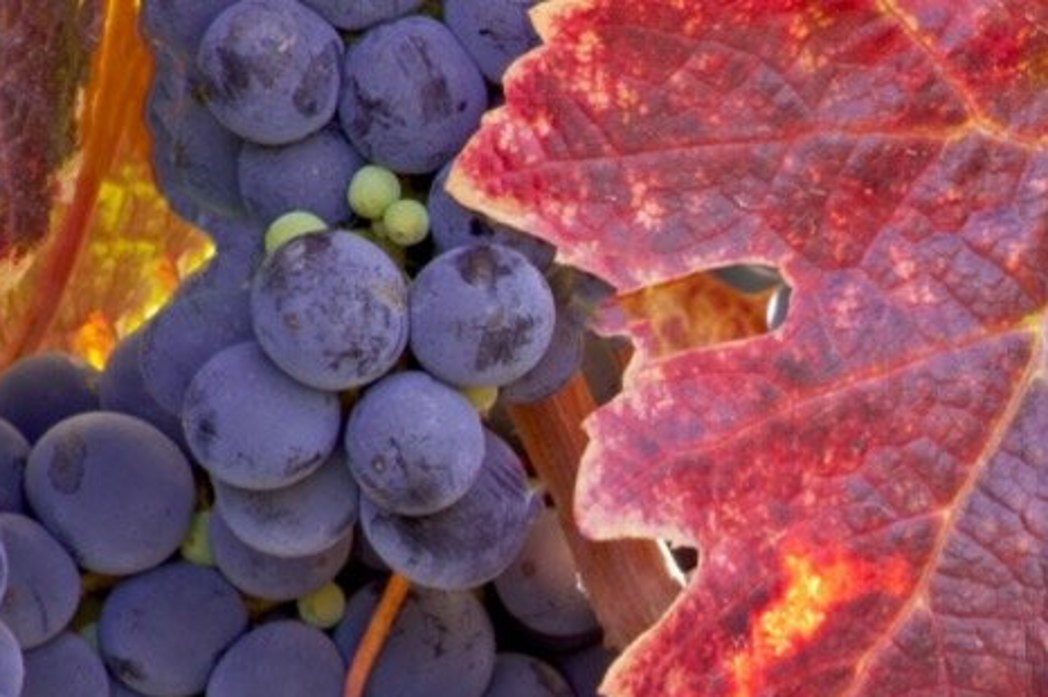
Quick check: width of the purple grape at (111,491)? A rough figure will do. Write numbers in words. sixteen millimetres
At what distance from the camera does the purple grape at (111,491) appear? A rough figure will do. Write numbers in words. three hundred forty-three millimetres
